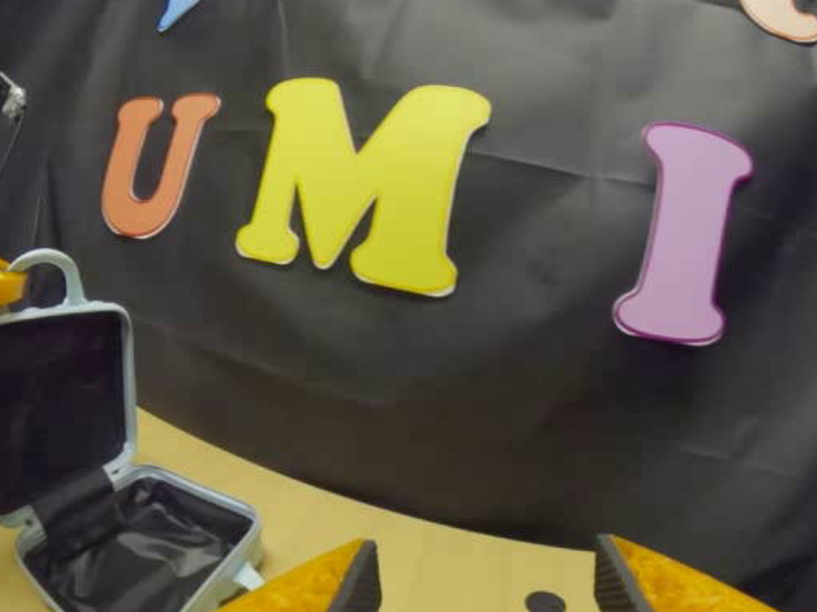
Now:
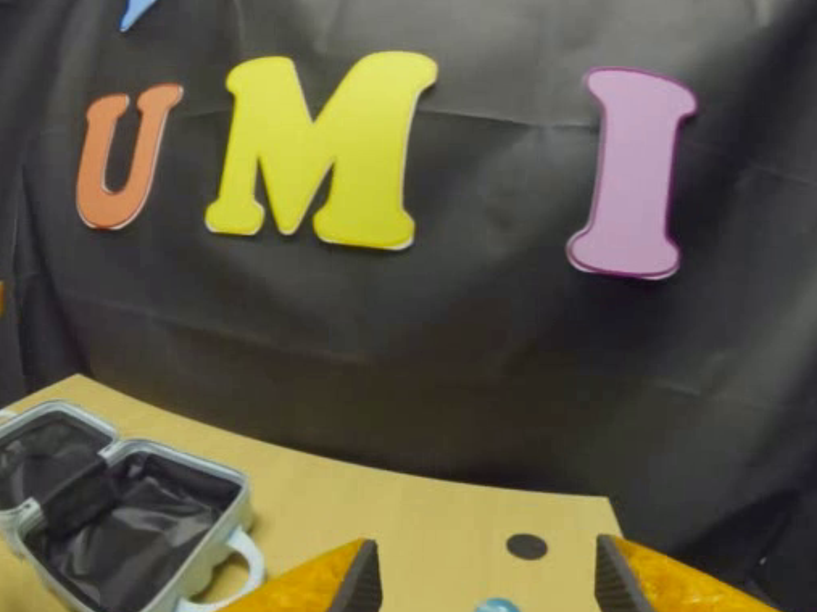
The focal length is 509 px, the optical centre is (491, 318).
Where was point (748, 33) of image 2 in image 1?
[803, 90]
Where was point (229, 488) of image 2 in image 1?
[240, 522]
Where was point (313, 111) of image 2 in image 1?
[357, 142]
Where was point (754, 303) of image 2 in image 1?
[788, 370]
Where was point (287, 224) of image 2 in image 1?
[323, 258]
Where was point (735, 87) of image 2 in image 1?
[788, 149]
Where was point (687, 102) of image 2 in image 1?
[743, 163]
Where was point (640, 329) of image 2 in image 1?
[675, 393]
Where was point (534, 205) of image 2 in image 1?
[581, 261]
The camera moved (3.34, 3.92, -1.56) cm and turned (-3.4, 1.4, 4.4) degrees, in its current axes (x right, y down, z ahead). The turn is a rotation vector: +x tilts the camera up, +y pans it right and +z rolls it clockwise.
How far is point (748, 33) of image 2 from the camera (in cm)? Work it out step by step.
Same point in image 1: (803, 90)
Lens distortion: too large to triangulate
Depth by eye ≈ 60.7 cm
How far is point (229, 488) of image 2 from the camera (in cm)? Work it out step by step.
Same point in image 1: (240, 522)
Lens distortion: too large to triangulate
Depth by eye ≈ 52.2 cm
